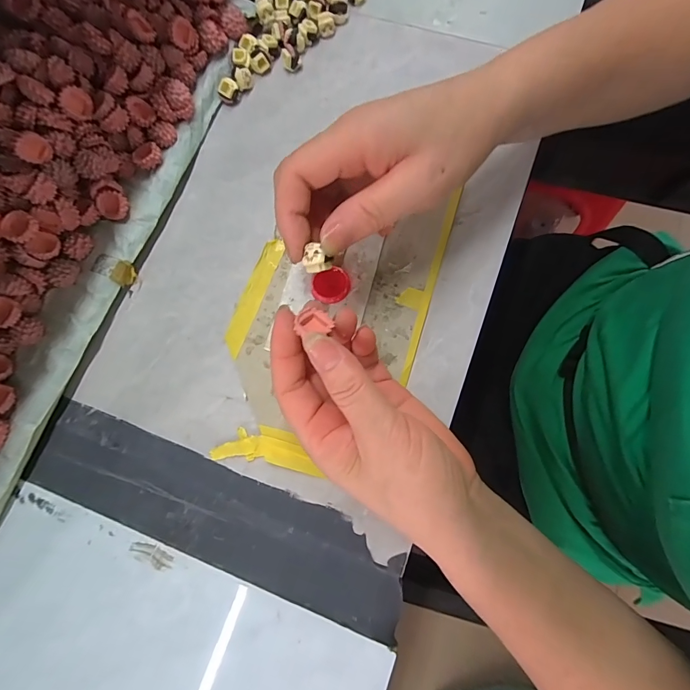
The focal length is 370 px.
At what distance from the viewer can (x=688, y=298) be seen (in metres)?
0.231

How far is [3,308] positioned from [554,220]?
0.883 metres

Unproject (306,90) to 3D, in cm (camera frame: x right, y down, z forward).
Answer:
(-3.2, -21.2, 30.8)

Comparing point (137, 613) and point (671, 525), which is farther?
point (137, 613)

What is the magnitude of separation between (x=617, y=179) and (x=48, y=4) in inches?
26.43

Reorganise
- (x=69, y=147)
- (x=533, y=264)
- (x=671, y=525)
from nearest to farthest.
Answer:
(x=671, y=525)
(x=69, y=147)
(x=533, y=264)

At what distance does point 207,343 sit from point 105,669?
0.197 meters

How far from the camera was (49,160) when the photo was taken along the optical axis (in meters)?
0.252

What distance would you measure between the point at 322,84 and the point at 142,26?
134 mm

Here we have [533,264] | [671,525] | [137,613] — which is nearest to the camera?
[671,525]

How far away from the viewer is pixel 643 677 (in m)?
0.193

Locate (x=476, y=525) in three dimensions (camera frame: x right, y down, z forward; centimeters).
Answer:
(6.4, 8.8, 18.4)

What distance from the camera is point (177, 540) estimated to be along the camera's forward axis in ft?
0.773

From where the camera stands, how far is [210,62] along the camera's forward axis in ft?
0.992

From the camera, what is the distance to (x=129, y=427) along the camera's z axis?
0.838 ft

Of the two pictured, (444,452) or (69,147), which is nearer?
(444,452)

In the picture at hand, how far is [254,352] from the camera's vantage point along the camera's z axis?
0.846 feet

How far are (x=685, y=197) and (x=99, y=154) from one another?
2.431 ft

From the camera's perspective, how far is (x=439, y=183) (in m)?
0.190

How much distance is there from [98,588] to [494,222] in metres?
0.349

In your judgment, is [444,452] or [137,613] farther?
[137,613]

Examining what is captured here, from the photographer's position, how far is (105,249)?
0.892 feet

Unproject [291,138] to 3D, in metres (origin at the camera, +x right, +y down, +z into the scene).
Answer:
(-0.042, -0.163, 0.294)
